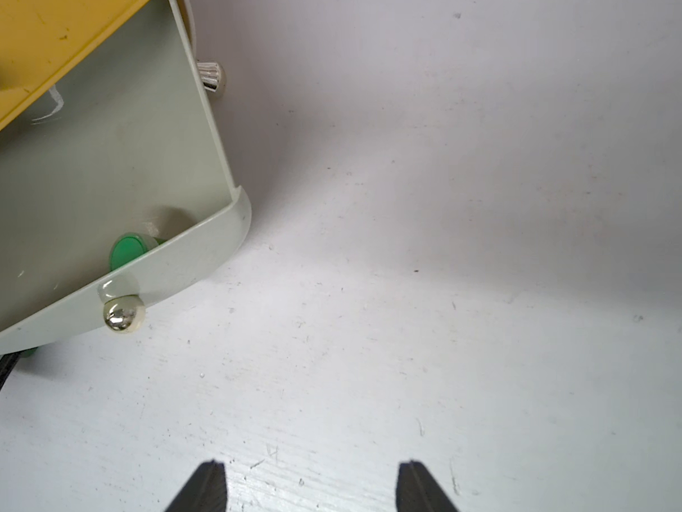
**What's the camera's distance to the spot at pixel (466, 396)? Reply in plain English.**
The spot at pixel (466, 396) sits about 0.217 m away.

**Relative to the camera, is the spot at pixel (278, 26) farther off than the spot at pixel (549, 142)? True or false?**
true

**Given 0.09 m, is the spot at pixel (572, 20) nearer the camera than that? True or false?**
false

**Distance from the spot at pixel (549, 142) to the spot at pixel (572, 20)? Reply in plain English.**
Straight line: 0.067 m.

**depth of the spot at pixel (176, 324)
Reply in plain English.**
Its depth is about 0.270 m.

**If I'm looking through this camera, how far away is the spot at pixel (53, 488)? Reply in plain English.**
It's 0.281 m away.

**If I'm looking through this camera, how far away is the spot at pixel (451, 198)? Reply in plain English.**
It's about 0.233 m away.

